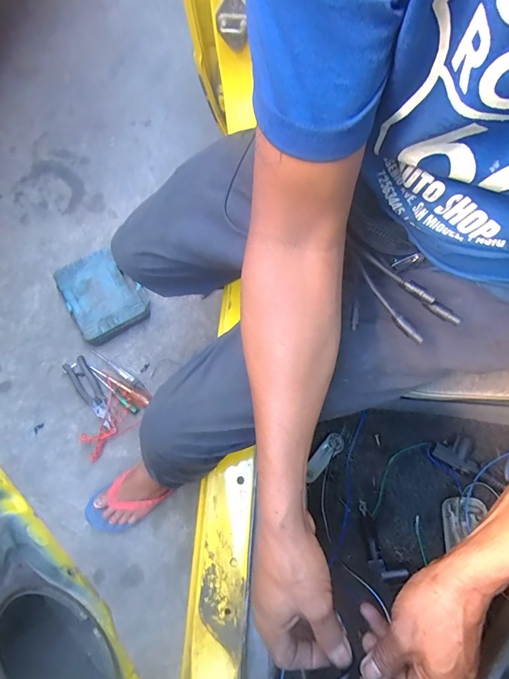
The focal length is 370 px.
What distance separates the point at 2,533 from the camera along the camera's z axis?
453 mm

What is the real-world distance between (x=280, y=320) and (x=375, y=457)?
47.4 cm

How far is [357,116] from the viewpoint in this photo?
0.703ft

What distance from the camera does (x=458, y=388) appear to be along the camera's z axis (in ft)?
1.478

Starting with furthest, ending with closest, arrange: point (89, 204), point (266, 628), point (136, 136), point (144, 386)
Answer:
1. point (136, 136)
2. point (89, 204)
3. point (144, 386)
4. point (266, 628)

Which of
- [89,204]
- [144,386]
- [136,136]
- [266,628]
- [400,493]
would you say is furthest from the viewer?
[136,136]

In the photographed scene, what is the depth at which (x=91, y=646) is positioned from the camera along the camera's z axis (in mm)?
491

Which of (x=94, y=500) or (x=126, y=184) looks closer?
(x=94, y=500)

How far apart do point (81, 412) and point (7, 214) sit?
2.243ft

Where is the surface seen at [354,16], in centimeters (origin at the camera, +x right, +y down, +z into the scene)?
(4.9, -15.9, 18.0)

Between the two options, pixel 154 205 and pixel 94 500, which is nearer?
pixel 154 205

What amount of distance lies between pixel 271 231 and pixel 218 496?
430 millimetres

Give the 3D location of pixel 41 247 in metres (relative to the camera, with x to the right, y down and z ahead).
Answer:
(-0.607, -0.262, 1.042)

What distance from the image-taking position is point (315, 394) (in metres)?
0.313

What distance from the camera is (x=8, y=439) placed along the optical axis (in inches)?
34.60

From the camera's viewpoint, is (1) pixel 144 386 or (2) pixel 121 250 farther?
(1) pixel 144 386

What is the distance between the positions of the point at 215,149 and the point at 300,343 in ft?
1.114

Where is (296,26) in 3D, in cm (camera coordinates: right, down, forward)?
(2.2, -16.0, 18.6)

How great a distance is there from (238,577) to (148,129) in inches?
51.71

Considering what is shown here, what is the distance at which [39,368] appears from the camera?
94.4 cm

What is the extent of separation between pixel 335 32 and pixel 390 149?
0.105 meters

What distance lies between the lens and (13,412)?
35.50 inches

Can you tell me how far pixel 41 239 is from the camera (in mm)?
1050
